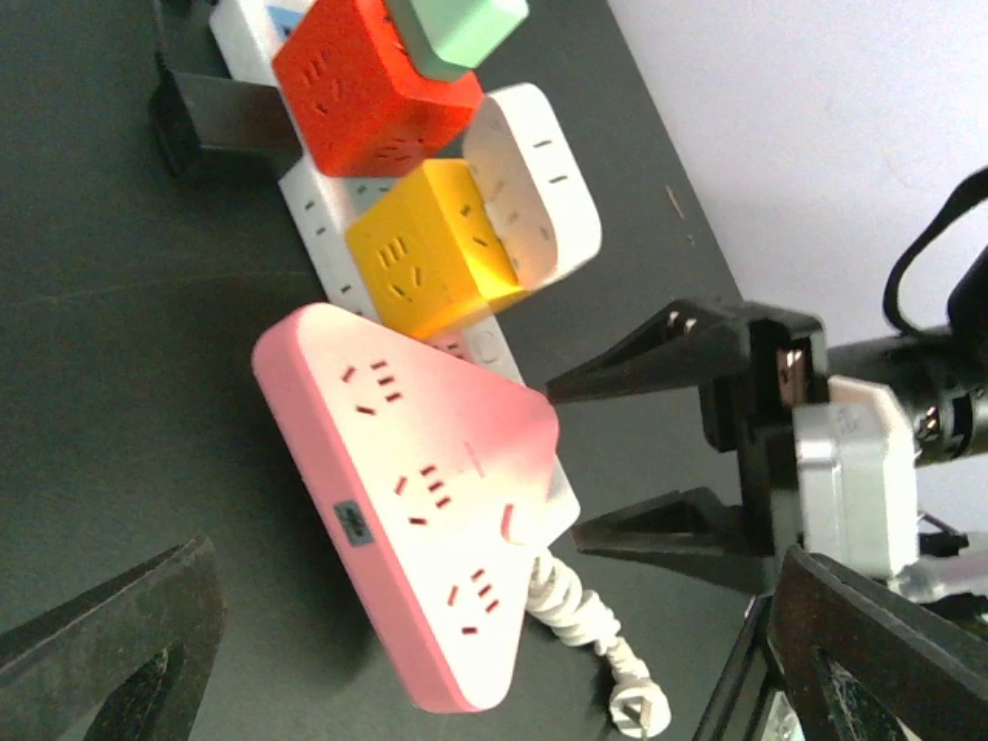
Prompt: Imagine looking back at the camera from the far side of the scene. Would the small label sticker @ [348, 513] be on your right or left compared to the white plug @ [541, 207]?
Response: Right.

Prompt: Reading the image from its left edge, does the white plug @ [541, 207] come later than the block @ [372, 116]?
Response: Yes.

